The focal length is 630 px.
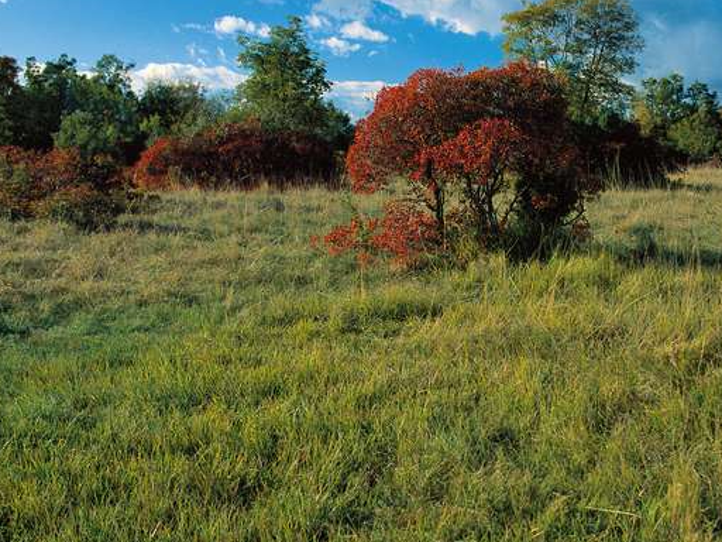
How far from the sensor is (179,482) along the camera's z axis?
121 inches

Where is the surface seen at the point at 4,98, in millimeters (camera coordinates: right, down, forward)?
(-18945, -9244, 35015)

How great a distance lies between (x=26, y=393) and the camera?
169 inches

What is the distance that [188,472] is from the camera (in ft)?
10.3

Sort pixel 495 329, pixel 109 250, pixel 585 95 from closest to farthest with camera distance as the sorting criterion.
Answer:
pixel 495 329 → pixel 109 250 → pixel 585 95

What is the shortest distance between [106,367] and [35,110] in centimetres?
3586

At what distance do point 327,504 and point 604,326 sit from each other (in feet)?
9.85

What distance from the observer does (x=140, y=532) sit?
2737mm

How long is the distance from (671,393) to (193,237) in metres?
8.08

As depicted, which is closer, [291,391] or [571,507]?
[571,507]

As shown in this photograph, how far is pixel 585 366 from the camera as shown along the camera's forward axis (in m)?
4.20

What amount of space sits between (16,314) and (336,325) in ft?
11.1

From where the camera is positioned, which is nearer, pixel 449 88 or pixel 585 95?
pixel 449 88

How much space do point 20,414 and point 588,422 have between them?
332 cm

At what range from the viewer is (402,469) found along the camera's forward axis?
3.08 meters

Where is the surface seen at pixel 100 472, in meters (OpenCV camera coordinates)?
(-1.26, 0.97, 3.19)

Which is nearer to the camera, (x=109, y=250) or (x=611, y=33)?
(x=109, y=250)

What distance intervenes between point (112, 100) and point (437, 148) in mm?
38379

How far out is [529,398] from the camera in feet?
12.2

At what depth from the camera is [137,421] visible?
375cm

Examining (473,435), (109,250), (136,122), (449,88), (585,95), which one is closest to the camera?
(473,435)

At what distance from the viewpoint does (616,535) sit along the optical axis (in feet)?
8.35

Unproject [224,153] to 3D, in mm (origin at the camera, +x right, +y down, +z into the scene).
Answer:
(-3966, -3459, 18813)
